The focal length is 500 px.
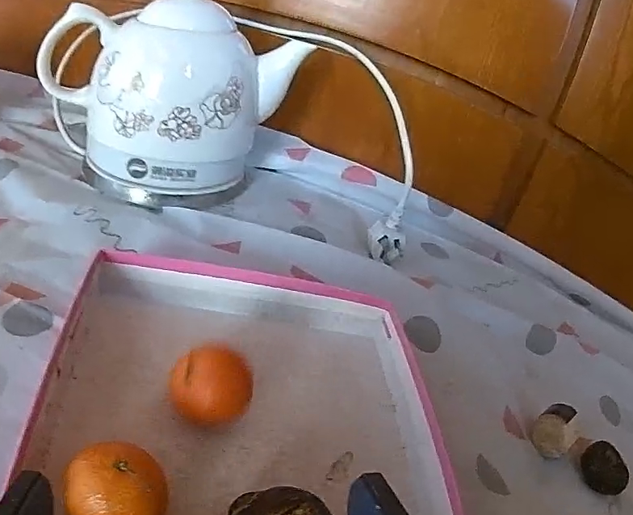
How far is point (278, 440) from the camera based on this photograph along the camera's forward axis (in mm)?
229

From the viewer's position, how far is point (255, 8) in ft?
1.565

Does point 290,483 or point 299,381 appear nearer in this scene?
point 290,483

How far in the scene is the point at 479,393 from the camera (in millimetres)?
321

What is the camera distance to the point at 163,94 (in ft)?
1.144

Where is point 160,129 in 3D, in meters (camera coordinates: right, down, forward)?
(-0.114, -0.100, 0.358)

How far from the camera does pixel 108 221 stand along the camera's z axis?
329 mm

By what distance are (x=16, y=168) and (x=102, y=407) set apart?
271mm

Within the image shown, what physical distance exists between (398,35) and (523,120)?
0.510 feet

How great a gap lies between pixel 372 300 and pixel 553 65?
13.78 inches

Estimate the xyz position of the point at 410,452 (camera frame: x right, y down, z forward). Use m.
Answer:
(0.053, 0.099, 0.246)

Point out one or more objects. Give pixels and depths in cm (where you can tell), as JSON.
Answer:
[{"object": "pink-rimmed tray", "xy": [432, 411]}, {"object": "white kettle", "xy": [173, 100], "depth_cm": 35.2}]

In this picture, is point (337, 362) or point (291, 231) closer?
point (337, 362)

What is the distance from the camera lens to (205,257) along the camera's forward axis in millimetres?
332

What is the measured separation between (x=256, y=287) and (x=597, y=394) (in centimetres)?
32.9

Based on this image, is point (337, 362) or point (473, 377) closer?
point (337, 362)

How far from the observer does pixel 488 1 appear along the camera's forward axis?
43.7 centimetres

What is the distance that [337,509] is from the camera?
20.7cm
